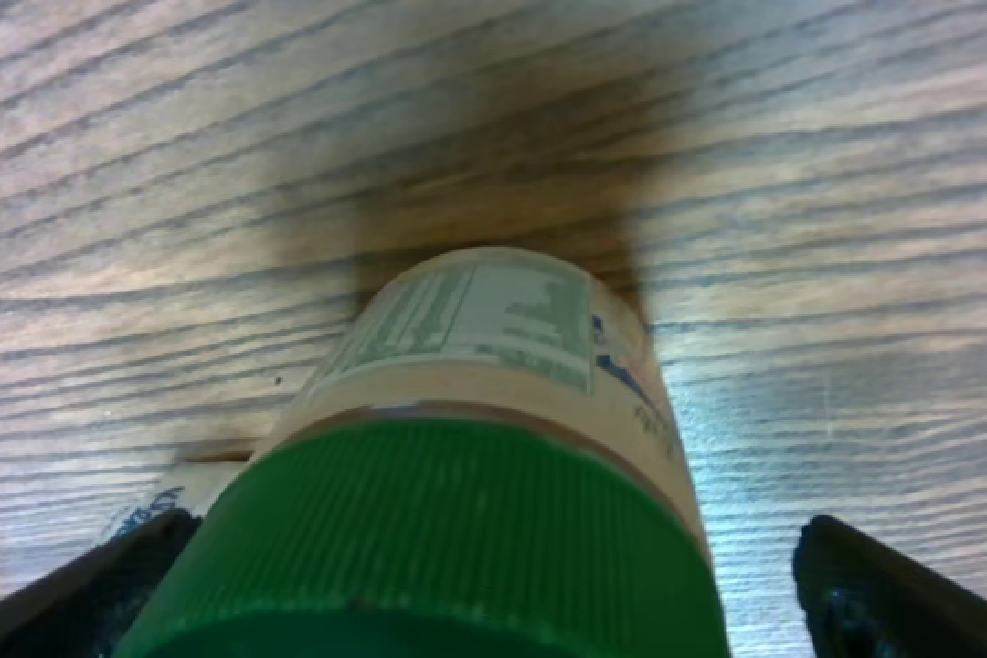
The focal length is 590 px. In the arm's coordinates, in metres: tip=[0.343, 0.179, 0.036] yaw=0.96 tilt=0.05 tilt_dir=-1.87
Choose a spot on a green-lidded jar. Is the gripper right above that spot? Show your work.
Green-lidded jar: at (454, 518)
Spot straight below the gripper: (525, 399)
Offset right in the image ≈ -0.003 m
Offset up in the image ≈ 0.037 m, after correcting for the viewing angle (in raw pixels, the point is below the landing spot)
Image right, in the arm's axes = (cos(yaw), sin(yaw)) = (cos(0.96), sin(0.96)) = (0.574, 0.819)
Image up, in the arm's axes = (-sin(yaw), cos(yaw)) = (-0.819, 0.574)
Move = offset right * image right + offset up * image up = -0.003 * (0.574, 0.819) + 0.037 * (-0.819, 0.574) = (-0.032, 0.019) m
New position = tip + move = (0.343, 0.179) + (-0.032, 0.019) = (0.311, 0.198) m
Distance to move = sqrt((-0.032)^2 + 0.019^2) = 0.037 m
Lined up (within 0.02 m)? 0.037 >= 0.02, so no
